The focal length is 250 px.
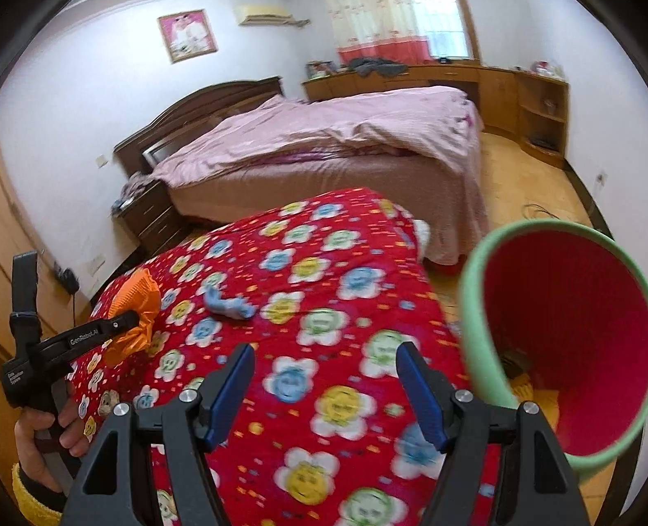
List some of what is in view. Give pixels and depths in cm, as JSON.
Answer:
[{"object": "wooden sideboard", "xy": [446, 82], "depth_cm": 201.0}]

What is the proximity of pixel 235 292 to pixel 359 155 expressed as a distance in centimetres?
67.8

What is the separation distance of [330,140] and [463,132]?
18.66 inches

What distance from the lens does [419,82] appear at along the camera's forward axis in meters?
2.173

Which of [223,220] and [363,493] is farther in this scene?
[223,220]

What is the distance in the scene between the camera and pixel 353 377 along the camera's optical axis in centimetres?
15.7

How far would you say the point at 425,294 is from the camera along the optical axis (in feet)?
0.621

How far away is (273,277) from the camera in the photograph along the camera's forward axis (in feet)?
0.852

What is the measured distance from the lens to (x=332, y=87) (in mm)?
2770

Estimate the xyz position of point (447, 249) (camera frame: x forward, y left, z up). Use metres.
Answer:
(0.738, -0.395, 0.048)

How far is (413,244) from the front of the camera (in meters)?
0.392

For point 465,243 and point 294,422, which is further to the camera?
point 465,243

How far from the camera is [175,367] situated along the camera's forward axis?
19.8 cm

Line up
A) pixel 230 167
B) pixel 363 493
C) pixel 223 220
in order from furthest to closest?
1. pixel 223 220
2. pixel 230 167
3. pixel 363 493

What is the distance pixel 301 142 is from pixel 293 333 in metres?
0.867

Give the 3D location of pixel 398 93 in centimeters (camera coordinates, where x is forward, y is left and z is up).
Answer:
(159.2, -57.6, 134.9)

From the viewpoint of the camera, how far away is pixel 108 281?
59.67 inches

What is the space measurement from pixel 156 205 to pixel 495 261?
195.6 centimetres
